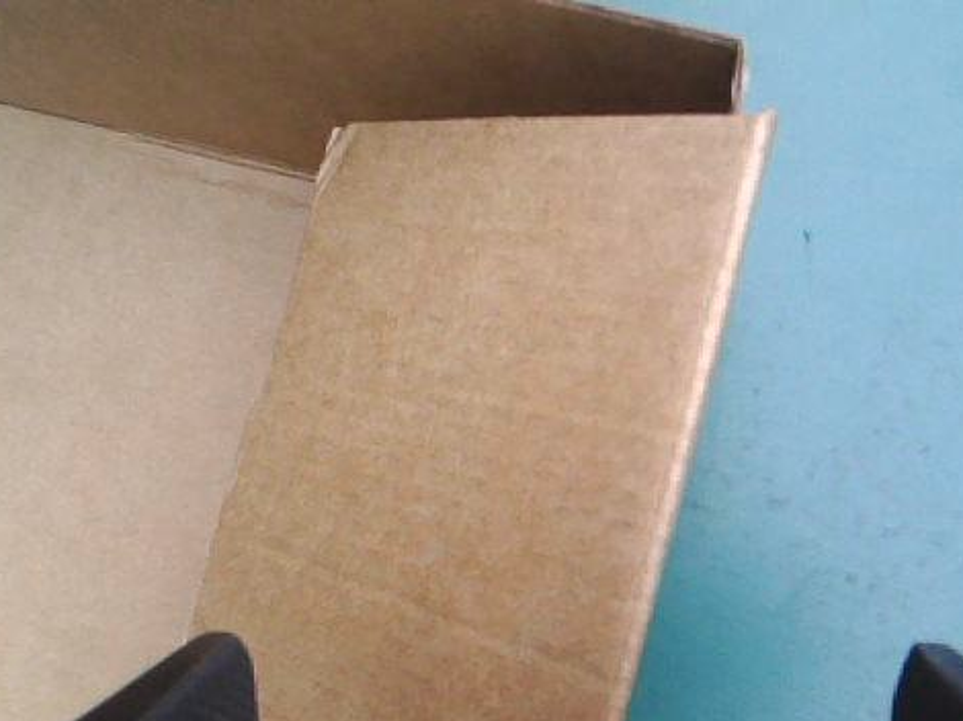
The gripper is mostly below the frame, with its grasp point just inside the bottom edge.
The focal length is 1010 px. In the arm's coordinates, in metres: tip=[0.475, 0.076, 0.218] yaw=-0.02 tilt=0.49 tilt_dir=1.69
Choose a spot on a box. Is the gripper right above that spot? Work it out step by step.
Box: pixel (349, 404)
Going straight down, the gripper lands at: (583, 687)
Offset right in the picture ≈ -0.046 m
Offset up in the picture ≈ 0.047 m
Picture right, in the arm's axes = (cos(yaw), sin(yaw)) = (cos(-0.02), sin(-0.02)) = (1.000, -0.020)
Picture up, in the arm's axes = (-sin(yaw), cos(yaw)) = (0.020, 1.000)
Move = offset right · picture right + offset up · picture up = -0.046 · (1.000, -0.020) + 0.047 · (0.020, 1.000) = (-0.045, 0.048) m
Goal = tip + move = (0.475, 0.076) + (-0.045, 0.048) = (0.430, 0.124) m
Distance to move = √((-0.045)² + 0.048²) = 0.066 m
Lined up (within 0.02 m)? 0.066 ≥ 0.02, so no
